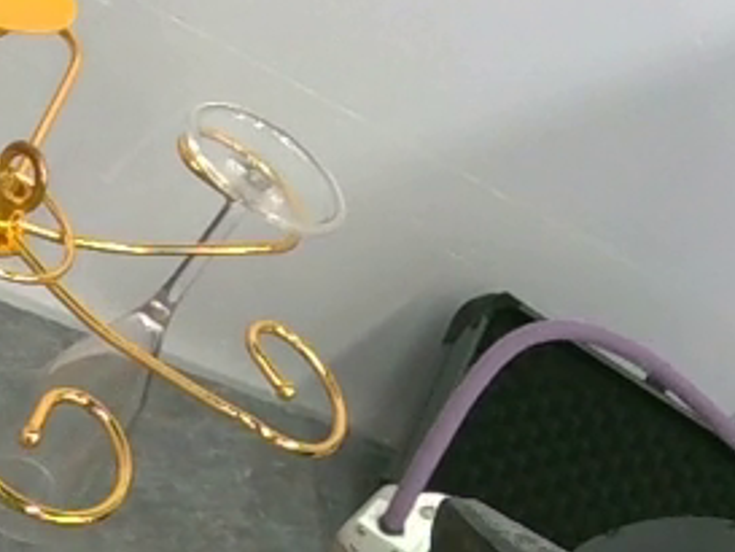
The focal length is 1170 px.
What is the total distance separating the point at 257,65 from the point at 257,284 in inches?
7.48

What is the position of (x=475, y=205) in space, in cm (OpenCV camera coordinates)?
(7.2, -4.9, 89.0)

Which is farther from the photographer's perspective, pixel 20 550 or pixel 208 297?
pixel 208 297

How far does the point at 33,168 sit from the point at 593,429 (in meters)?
0.662

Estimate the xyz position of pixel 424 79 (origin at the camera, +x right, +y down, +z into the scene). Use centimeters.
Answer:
(3.2, -12.8, 80.8)

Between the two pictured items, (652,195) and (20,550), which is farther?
(652,195)

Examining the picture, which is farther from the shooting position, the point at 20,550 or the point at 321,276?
the point at 321,276

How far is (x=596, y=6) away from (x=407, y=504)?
0.480m

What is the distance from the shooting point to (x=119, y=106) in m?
0.769

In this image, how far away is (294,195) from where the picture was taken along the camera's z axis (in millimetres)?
445

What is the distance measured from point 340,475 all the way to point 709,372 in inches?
13.47

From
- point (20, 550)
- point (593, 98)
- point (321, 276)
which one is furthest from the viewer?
point (321, 276)

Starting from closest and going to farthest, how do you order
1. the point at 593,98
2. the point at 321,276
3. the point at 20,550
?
the point at 20,550, the point at 593,98, the point at 321,276

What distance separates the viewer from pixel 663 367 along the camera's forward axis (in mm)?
950

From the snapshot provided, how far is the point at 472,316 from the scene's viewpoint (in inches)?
35.26

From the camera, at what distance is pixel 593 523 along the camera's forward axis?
0.925m

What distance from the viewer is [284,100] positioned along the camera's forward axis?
794 millimetres

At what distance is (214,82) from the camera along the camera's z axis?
0.773 m

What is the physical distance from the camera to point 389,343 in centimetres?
97.0

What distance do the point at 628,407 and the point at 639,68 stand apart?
0.262m

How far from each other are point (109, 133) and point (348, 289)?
0.239 m

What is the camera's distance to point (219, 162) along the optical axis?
43.0 cm

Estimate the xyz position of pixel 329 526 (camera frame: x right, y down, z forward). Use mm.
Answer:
(-30, 190, 890)
